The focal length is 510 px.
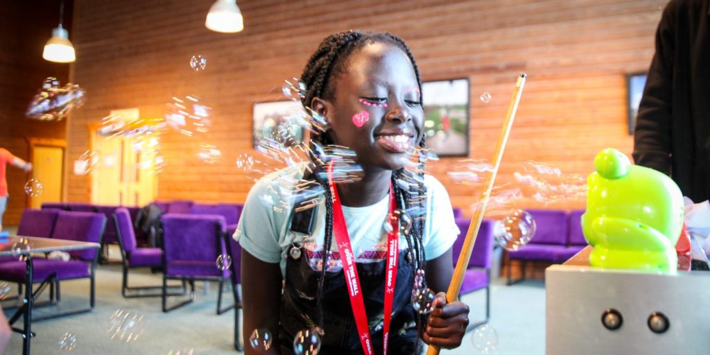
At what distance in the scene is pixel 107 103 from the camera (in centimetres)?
670

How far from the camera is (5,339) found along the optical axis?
45 centimetres

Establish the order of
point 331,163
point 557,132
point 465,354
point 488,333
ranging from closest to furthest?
1. point 331,163
2. point 488,333
3. point 465,354
4. point 557,132

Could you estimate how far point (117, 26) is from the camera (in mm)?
6422

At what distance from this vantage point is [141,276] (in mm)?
5672

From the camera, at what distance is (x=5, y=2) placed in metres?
7.91

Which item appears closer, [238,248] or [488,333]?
[488,333]

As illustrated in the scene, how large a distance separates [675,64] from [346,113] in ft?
2.49

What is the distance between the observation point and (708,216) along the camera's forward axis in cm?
88

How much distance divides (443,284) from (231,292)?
4146 millimetres

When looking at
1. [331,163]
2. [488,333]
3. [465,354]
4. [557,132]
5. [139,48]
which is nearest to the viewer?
[331,163]

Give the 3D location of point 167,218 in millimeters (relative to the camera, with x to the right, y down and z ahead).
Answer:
(-1365, 300, 3701)

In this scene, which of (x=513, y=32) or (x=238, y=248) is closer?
(x=238, y=248)

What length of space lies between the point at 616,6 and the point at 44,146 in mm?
8357

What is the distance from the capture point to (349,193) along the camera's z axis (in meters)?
1.08

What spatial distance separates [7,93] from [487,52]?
16.5ft

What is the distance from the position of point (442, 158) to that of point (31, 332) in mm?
4414

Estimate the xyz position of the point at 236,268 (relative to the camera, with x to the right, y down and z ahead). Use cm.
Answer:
(-73, 56, 315)

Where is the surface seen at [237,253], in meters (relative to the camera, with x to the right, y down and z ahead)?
(-0.73, 0.47, 3.15)

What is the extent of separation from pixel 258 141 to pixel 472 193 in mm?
4796

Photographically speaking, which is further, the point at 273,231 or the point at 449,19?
the point at 449,19

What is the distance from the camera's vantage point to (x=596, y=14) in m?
5.25

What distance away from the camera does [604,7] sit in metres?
5.22
